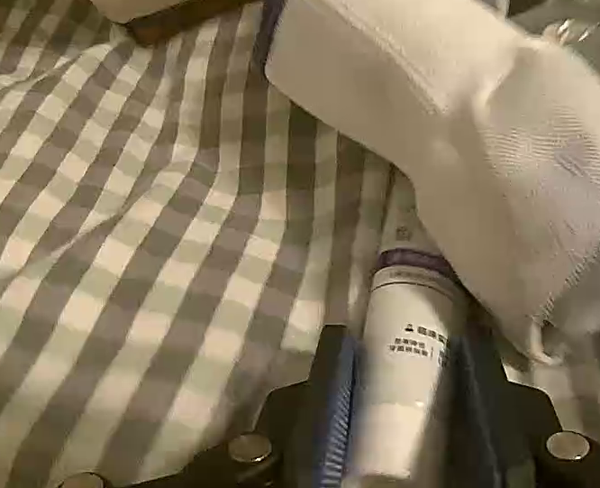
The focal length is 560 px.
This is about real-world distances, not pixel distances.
The direct distance between the spot at pixel (x=442, y=75) and the spot at pixel (x=503, y=58) works out to 1.6 cm.
Depth-wise, of the spot at pixel (x=95, y=340) and the spot at pixel (x=9, y=120), the nearer is the spot at pixel (x=95, y=340).
Relative to the camera, the spot at pixel (x=240, y=105) sits at a depth of 19.8 cm.
